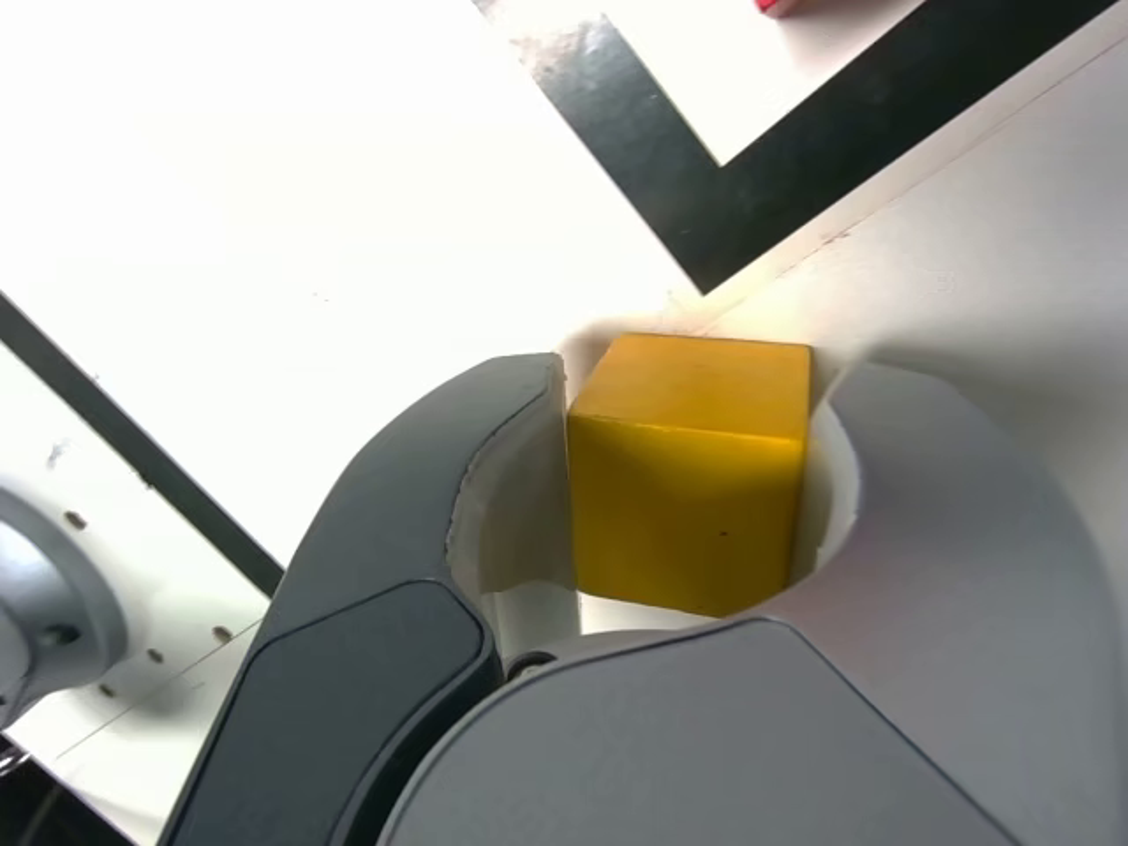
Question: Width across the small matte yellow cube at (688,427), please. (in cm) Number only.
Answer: 3.9

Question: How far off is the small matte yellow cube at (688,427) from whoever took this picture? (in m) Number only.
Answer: 0.113

